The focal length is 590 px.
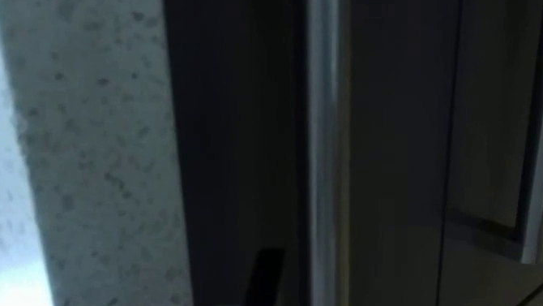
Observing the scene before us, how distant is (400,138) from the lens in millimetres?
237

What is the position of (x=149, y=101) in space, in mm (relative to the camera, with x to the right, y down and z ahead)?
(-28, -11, 143)

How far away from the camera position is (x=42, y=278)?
0.138 m

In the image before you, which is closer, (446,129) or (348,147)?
(348,147)

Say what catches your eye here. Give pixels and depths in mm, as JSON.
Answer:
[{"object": "counter", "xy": [95, 124], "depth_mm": 135}]

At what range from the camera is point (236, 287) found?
0.613 ft

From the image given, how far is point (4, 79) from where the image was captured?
123mm

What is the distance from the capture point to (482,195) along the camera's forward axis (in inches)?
11.83

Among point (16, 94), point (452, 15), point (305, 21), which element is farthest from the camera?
point (452, 15)

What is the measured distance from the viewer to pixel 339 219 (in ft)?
0.576

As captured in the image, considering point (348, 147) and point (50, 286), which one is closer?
point (50, 286)

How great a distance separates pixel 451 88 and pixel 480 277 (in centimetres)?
12.7

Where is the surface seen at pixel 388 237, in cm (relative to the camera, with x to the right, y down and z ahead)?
(5.0, 3.6, 24.7)

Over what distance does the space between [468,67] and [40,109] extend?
0.628 feet

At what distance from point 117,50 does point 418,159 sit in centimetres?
15.1

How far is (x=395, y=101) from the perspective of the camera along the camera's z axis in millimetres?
229

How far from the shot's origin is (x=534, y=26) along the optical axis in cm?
29.5

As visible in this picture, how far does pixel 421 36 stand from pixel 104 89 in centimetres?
13.8
